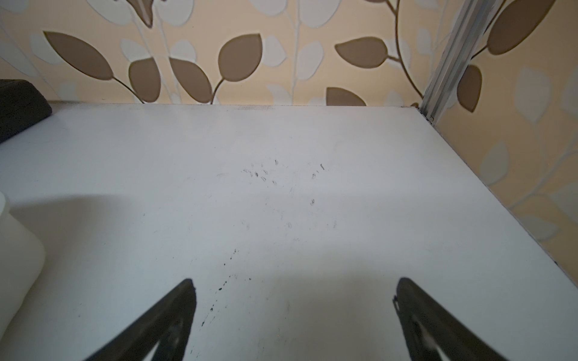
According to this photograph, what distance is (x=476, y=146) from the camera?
0.382 metres

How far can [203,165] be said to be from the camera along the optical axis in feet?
1.005

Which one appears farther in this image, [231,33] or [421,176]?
[231,33]

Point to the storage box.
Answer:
(15,243)

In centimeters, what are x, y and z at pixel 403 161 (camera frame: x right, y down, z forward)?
(17.3, -2.2, 31.8)

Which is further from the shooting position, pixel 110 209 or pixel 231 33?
pixel 231 33

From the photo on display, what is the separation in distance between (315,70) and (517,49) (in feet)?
1.072

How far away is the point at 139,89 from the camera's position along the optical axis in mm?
468

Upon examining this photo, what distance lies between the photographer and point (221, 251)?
0.210 meters

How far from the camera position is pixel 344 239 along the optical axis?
22.2cm

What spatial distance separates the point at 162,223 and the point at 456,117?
56.2 centimetres

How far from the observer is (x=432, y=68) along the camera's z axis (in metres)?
0.431

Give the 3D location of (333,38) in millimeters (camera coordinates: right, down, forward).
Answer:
(79, -257, 401)

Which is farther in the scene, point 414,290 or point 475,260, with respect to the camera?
point 475,260

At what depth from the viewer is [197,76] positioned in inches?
17.65

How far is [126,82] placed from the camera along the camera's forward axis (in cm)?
45.8

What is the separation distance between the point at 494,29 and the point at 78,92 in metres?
0.862

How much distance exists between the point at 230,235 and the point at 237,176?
92 millimetres
